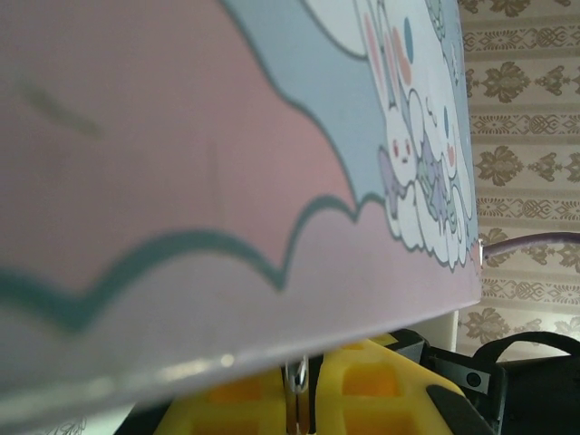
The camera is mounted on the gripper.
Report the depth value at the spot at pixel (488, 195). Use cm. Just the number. 60.7
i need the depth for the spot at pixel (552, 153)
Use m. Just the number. 0.581
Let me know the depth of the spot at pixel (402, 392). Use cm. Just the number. 6.3
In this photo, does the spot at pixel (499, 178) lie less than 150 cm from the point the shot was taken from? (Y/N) Y
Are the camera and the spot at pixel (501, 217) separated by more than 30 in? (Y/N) N
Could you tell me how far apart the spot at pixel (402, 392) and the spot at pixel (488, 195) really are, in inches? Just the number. 25.0
